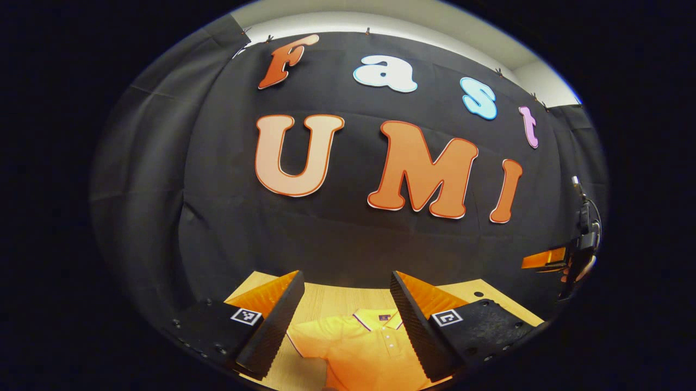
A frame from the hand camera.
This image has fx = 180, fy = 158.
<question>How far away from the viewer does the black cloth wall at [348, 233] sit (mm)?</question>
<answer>Roughly 593 millimetres from the viewpoint.</answer>
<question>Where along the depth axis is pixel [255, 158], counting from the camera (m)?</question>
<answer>The depth is 0.55 metres.</answer>
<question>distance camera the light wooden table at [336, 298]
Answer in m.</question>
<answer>Roughly 0.56 metres.</answer>
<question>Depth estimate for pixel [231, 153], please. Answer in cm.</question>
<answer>Depth: 53 centimetres.</answer>
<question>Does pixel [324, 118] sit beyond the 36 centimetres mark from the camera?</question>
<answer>Yes</answer>
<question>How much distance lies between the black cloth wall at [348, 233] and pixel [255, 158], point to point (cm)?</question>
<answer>It comes to 46 centimetres.</answer>
